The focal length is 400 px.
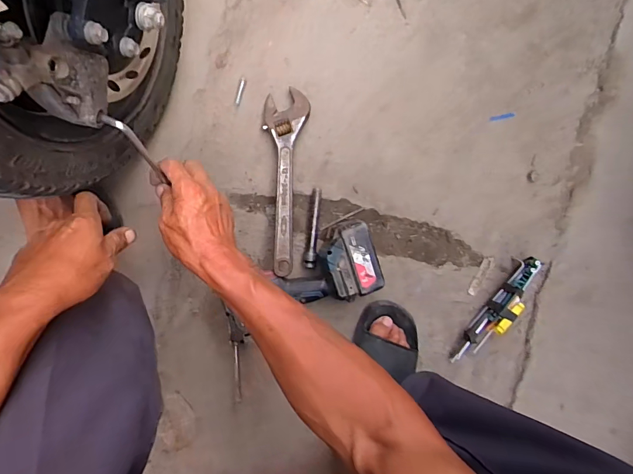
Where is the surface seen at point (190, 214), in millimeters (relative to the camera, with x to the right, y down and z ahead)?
(-137, -24, 434)

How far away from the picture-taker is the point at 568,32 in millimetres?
648

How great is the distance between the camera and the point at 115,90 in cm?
42.5

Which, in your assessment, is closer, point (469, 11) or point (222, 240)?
point (222, 240)

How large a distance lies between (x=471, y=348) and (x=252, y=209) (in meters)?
0.44

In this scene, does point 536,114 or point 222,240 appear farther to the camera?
point 536,114

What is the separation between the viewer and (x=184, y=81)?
2.010 feet

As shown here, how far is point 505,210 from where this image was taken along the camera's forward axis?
694 millimetres

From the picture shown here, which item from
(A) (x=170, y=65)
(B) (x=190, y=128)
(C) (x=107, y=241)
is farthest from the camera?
(B) (x=190, y=128)

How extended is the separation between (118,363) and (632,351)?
81.8cm

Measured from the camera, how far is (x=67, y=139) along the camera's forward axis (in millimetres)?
420

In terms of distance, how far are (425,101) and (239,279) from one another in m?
0.45

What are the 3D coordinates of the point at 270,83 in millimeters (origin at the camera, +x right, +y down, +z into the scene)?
(-71, -240, 623)

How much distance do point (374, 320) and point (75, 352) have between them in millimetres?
428

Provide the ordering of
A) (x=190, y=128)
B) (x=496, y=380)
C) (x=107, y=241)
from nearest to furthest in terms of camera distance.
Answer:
(x=107, y=241) < (x=190, y=128) < (x=496, y=380)

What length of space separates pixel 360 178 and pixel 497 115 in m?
0.26

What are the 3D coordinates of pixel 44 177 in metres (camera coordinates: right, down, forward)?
(-0.272, -0.059, 0.398)

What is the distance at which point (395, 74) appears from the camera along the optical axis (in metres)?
0.65

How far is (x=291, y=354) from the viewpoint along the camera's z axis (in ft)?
1.27

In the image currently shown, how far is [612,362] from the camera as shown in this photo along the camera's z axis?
0.70 metres

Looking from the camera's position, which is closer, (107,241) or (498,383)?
(107,241)

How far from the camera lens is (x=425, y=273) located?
687mm

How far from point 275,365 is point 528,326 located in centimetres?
51.2
